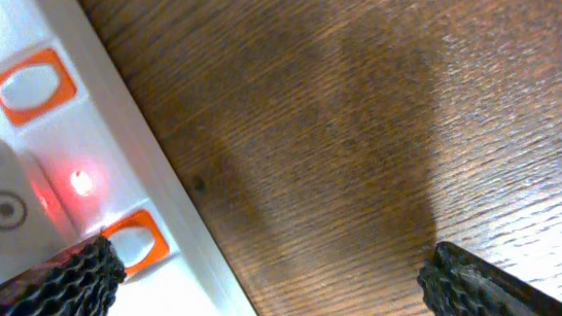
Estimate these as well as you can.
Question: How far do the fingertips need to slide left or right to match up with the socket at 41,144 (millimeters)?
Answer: Probably 67 millimeters left.

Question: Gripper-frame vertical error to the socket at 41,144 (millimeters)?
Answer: You'd move 28 millimeters up.

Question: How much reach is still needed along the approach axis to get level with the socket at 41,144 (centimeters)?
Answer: Approx. 1.3 centimeters.

